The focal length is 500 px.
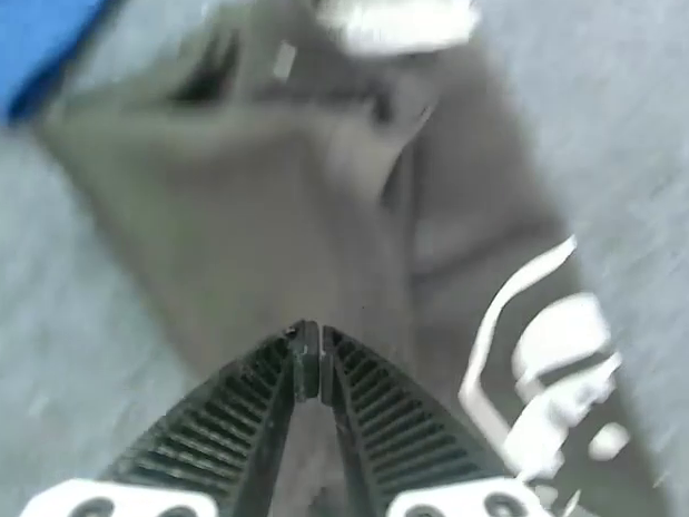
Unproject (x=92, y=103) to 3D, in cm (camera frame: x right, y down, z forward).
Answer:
(-7.1, -4.4, 14.4)

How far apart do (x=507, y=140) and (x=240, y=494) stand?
0.13 m

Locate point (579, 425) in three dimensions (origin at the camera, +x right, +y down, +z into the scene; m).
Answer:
(0.090, 0.063, 0.191)

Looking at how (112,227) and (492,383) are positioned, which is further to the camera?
(492,383)

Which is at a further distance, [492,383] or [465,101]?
[492,383]

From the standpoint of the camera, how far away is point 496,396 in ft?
0.61

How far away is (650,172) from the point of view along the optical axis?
6.70 inches

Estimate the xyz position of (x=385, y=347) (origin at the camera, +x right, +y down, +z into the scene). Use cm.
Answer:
(1.4, 3.0, 16.8)

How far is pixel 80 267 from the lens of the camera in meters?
0.16

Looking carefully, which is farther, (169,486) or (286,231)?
(286,231)

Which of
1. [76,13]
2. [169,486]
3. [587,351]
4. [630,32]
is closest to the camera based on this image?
[169,486]

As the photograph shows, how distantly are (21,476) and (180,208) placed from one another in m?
0.12

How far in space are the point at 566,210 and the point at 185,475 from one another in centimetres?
14.4

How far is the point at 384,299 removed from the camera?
16.4 centimetres

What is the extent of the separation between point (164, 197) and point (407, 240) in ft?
0.25

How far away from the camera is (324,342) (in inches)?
4.96

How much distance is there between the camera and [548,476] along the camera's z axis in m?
0.20

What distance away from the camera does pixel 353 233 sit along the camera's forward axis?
0.517 feet

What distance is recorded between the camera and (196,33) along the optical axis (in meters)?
0.15

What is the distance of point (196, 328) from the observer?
0.537ft

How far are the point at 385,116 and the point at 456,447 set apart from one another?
0.10 m

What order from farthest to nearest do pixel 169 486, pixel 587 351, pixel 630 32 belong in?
pixel 587 351 > pixel 630 32 > pixel 169 486

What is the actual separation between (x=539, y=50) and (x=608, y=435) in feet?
0.47
